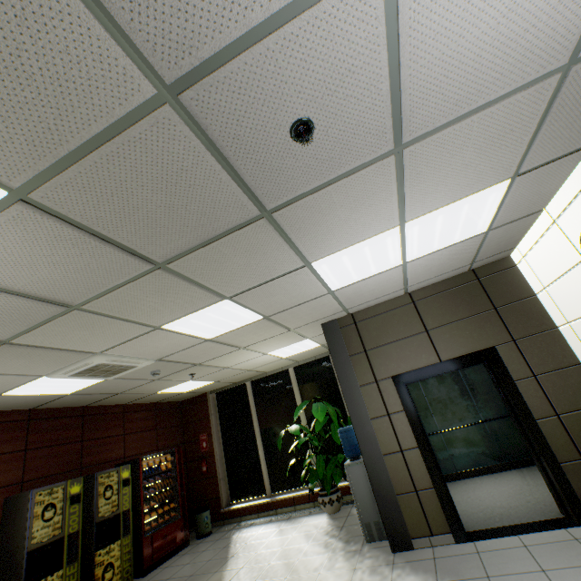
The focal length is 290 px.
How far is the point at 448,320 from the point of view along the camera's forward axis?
4.48m

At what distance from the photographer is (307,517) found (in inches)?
242

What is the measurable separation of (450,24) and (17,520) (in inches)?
290

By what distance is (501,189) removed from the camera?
269cm

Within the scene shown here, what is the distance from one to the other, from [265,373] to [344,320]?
397cm

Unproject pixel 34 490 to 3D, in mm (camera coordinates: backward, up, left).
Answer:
(-4469, -3079, 3945)

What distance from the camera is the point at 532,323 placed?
4.09 metres

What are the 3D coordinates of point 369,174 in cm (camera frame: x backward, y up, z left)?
(-208, 83, -57)

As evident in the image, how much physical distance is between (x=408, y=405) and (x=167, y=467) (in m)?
5.76

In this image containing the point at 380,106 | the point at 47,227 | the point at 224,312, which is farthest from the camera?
the point at 224,312

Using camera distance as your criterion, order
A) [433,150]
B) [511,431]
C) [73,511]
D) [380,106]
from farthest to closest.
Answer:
[511,431]
[73,511]
[433,150]
[380,106]

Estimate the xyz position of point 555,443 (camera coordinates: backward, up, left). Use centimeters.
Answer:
(-363, -191, -331)

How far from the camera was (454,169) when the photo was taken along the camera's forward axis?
7.41ft

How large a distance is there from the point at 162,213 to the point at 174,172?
361 millimetres

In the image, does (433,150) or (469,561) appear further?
(469,561)

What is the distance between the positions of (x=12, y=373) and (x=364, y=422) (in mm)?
4825

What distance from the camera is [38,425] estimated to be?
544cm

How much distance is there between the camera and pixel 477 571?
3.05 meters

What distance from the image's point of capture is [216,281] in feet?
9.51

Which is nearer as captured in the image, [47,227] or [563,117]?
[47,227]

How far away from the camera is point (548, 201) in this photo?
124 inches

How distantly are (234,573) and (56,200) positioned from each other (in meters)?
5.77

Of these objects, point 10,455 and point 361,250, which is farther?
point 10,455
